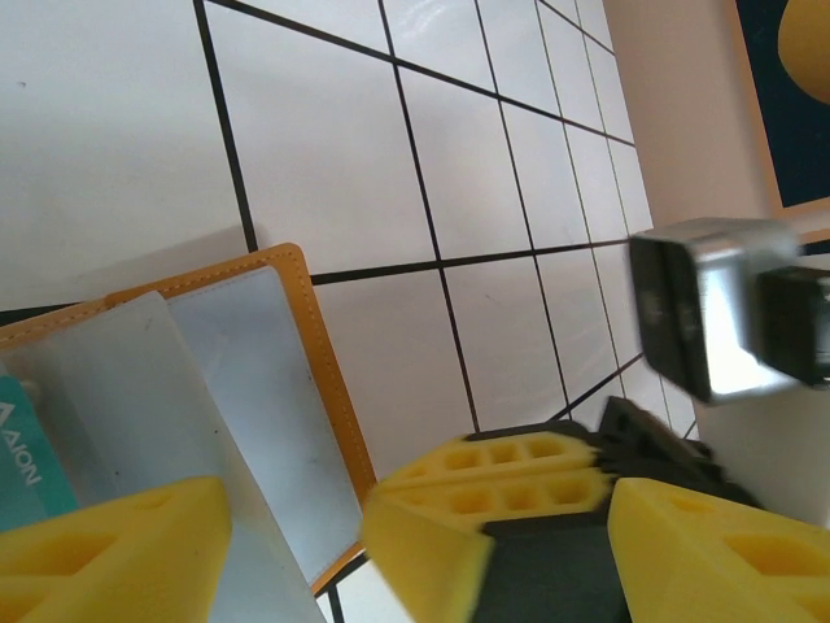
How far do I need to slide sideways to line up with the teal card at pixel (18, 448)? left: 7.9 cm
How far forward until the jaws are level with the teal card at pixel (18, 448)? ~0.9 cm
